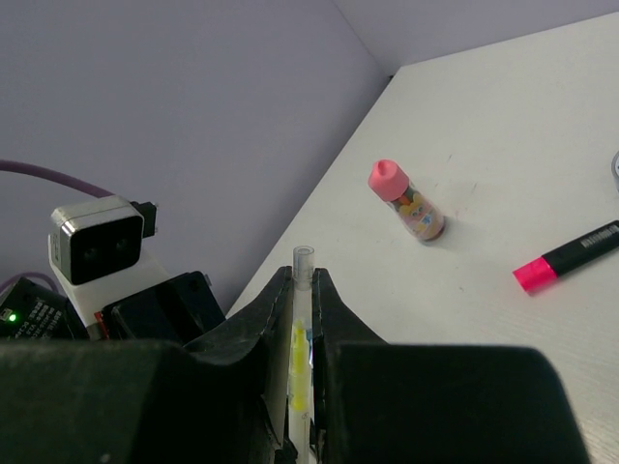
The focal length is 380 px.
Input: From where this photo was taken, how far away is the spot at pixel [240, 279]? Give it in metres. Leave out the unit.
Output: 0.801
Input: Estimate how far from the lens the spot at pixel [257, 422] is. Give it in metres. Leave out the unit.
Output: 0.074
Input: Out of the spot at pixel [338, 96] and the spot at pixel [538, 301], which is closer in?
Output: spot at pixel [538, 301]
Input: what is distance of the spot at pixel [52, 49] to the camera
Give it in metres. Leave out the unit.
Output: 0.575
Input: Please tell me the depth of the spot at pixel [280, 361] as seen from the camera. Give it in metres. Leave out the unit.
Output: 0.108
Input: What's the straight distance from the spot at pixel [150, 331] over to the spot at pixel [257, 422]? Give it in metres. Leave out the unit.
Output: 0.151
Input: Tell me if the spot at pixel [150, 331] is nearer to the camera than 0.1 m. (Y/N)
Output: N.
